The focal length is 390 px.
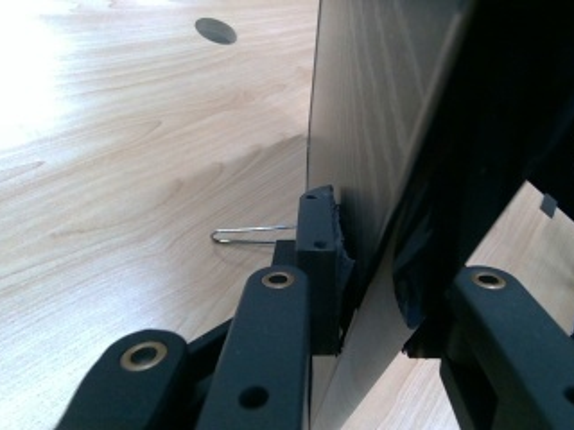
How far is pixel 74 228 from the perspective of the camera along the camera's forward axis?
0.889 feet

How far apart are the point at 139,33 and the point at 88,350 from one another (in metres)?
0.322

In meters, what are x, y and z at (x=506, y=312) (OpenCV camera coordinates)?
(0.038, 0.017, 0.064)

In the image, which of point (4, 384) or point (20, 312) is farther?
point (20, 312)

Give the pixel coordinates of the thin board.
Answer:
(370,135)

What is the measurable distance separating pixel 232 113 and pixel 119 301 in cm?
21.4

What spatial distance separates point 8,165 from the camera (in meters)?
0.281

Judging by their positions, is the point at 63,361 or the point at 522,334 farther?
the point at 63,361

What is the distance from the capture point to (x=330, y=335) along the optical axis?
85 millimetres

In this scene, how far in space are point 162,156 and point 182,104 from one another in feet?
0.233

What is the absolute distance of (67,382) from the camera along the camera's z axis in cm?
22.0

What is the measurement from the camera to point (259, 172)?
1.172ft

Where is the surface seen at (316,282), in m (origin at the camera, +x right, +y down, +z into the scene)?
(0.007, 0.015, 0.085)

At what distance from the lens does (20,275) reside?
0.244 m

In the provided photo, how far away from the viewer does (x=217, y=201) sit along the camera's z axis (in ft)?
1.062

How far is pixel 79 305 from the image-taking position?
245 millimetres

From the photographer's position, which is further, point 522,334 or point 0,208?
point 0,208
